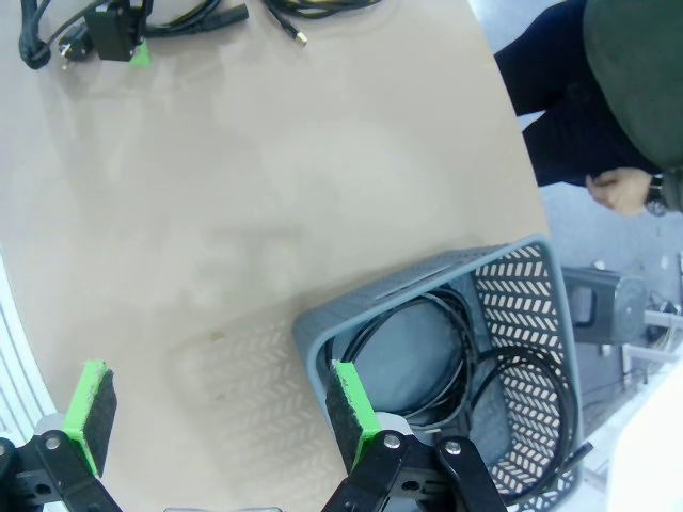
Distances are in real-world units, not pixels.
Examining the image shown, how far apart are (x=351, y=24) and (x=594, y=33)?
1.225 ft

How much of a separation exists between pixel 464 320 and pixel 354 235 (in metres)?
0.15

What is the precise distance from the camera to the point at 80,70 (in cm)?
29.9

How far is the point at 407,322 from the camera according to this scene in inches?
15.05

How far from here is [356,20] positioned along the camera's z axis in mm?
356

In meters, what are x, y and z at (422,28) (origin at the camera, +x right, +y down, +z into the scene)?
(0.090, -0.263, 0.371)

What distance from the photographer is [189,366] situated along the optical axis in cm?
33.4

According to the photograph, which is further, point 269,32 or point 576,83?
point 576,83

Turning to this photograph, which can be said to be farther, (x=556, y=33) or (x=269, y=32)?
(x=556, y=33)

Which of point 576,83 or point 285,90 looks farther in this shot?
point 576,83

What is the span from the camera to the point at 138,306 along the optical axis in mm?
323

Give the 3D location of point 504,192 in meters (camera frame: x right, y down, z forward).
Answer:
(0.178, -0.078, 0.393)

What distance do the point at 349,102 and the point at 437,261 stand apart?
0.574 feet

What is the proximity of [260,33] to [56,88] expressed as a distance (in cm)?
22.6

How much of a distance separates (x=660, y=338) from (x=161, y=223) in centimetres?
160.3

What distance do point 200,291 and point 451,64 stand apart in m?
0.35

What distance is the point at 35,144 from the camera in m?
0.29

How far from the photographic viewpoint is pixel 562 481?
12.68 inches

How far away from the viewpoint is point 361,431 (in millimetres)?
92

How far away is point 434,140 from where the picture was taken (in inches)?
14.78

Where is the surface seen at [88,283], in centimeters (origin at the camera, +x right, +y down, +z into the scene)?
(-24.0, 1.9, 31.2)
